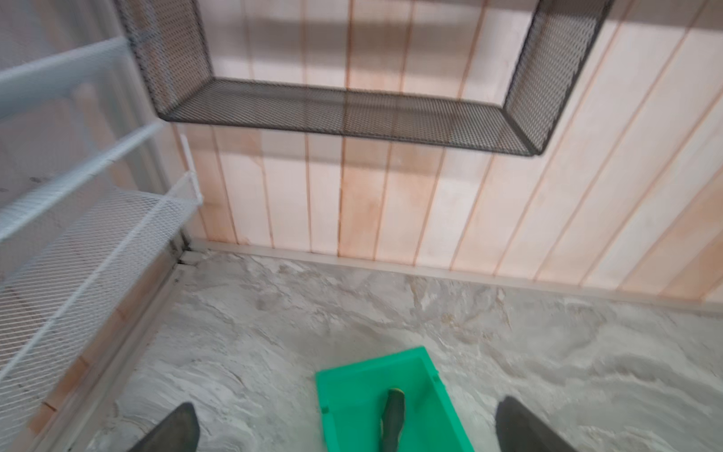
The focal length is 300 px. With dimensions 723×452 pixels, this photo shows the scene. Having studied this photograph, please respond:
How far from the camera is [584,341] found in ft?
1.42

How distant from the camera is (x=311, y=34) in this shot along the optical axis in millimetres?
352

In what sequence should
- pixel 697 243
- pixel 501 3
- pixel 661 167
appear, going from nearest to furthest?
pixel 501 3 → pixel 661 167 → pixel 697 243

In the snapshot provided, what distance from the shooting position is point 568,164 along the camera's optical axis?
1.388 feet

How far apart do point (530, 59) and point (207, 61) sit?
348mm

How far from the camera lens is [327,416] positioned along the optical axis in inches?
10.19

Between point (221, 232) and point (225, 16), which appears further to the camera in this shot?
point (221, 232)

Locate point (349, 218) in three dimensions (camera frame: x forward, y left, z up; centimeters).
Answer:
(49.6, 2.2, 1.0)

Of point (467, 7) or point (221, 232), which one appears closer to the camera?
point (467, 7)

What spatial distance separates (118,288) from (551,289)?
59.0cm

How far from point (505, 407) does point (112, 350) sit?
51.8 centimetres

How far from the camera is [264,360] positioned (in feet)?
1.22

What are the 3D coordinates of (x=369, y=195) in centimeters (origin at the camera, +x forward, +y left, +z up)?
(47.0, -1.1, 4.3)

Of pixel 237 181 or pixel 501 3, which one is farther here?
pixel 237 181

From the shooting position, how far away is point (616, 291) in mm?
528

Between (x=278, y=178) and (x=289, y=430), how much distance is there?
31.8 centimetres

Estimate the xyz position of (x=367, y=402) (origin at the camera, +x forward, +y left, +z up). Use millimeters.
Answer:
(342, -6, -193)

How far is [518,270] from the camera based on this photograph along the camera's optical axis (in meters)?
0.53

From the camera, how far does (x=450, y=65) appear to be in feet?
1.19

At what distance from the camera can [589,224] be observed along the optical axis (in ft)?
1.55

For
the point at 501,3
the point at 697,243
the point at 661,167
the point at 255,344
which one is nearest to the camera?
the point at 501,3

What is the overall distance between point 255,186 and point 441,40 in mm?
315

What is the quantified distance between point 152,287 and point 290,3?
0.44 meters
